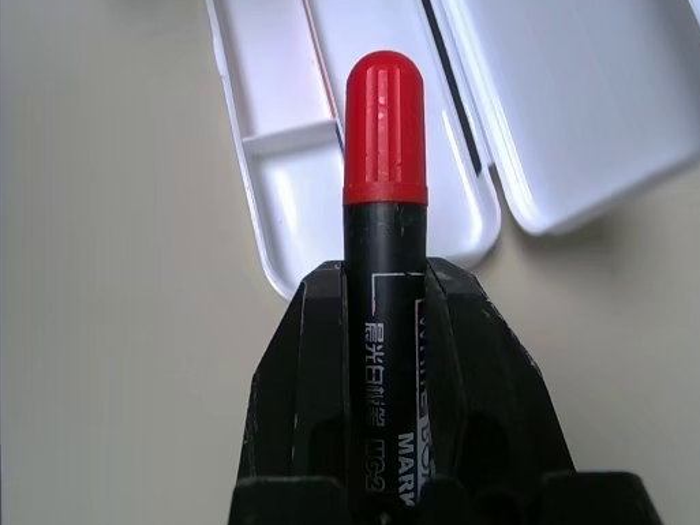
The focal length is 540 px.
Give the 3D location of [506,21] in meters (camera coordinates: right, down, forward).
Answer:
(0.054, -0.083, 0.181)

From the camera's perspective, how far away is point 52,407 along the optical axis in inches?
7.28

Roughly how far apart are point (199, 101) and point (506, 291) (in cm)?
13.9

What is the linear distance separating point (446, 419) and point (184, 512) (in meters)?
0.130

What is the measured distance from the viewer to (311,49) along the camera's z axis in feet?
0.693

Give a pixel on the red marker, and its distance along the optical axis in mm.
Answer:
(384, 180), 111 mm

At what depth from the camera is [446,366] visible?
0.090 metres

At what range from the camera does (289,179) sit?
20.2 cm

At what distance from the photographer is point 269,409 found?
3.21 inches

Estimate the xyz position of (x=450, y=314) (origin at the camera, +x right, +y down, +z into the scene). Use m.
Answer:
(0.018, 0.009, 0.096)

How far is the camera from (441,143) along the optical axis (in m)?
0.205

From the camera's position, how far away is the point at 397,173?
111mm

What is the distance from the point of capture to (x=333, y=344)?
9.2cm

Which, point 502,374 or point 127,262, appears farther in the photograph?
point 127,262

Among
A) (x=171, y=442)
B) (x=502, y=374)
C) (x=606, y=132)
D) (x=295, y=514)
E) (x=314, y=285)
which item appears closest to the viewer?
(x=295, y=514)

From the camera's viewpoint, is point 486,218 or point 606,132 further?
point 486,218

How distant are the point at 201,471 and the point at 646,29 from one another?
7.24 inches

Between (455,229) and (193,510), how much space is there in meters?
0.132
